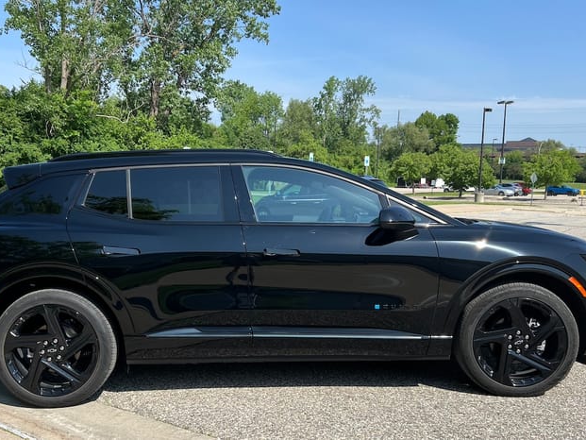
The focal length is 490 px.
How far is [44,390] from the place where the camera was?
313 cm

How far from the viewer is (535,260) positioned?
133 inches

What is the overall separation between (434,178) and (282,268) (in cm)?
7465

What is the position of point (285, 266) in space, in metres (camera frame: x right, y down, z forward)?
(-0.05, 0.30, 3.19)

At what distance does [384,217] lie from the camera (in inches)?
125

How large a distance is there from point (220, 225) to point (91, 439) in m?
1.47

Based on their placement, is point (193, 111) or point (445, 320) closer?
point (445, 320)

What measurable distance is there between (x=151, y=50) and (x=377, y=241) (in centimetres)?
2788

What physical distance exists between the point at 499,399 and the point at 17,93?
79.4 feet

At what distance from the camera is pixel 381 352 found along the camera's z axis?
3318 millimetres

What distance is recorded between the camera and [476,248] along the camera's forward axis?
3348 millimetres

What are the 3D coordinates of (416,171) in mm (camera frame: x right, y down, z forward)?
(15352, -6051, 61546)

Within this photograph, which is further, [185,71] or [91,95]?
[185,71]

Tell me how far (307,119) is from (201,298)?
78.7 m

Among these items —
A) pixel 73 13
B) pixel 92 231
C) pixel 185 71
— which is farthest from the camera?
pixel 185 71

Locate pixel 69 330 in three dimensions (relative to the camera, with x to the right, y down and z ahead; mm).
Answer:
(-1491, 733, 3193)

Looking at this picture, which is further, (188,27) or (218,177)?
(188,27)

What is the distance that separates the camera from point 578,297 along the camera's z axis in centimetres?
346

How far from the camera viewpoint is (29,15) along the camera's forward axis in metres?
21.1

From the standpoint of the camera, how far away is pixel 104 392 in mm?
3390

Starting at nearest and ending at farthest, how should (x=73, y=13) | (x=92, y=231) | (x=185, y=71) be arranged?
(x=92, y=231)
(x=73, y=13)
(x=185, y=71)

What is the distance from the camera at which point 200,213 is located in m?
3.30

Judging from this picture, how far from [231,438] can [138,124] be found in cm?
2427
